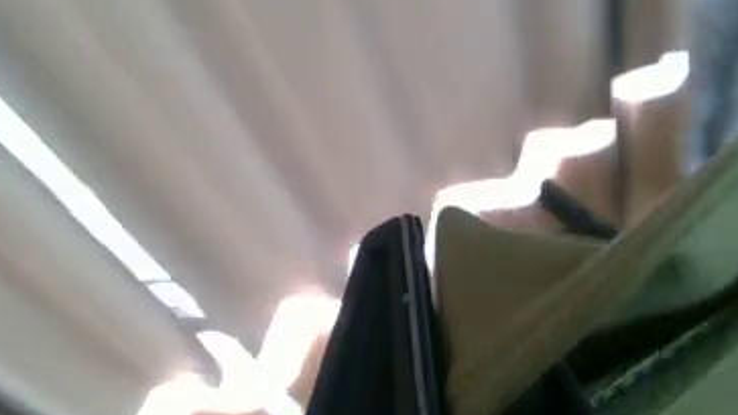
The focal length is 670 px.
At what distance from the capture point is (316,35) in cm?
85.2

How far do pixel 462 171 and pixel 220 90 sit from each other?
48.0 cm

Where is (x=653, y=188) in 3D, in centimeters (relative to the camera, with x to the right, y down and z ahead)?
(48.1, -3.2, 113.0)

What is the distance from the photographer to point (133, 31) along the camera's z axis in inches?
29.19

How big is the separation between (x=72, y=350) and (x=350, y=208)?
1.532 feet

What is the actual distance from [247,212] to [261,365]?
306mm

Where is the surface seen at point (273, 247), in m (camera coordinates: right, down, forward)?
(-0.146, 0.062, 1.024)

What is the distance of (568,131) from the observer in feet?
4.04

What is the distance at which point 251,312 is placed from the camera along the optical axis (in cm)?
108.4

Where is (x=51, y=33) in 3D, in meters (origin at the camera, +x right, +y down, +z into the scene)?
(-0.329, -0.179, 0.715)

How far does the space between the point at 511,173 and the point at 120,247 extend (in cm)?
68.1

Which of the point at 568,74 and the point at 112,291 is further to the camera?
the point at 568,74

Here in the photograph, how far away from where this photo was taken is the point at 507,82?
1.07 m

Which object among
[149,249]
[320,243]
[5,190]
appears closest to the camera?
[5,190]

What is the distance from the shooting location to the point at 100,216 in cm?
83.7

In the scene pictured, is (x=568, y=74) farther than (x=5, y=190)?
Yes

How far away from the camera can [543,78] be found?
3.653 ft

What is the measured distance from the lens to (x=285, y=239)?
1.02 metres

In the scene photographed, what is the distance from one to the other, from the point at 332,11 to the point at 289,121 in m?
0.16

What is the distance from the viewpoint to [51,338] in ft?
3.06

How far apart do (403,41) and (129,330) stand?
22.69 inches

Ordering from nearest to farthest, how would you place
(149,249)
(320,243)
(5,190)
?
(5,190), (149,249), (320,243)
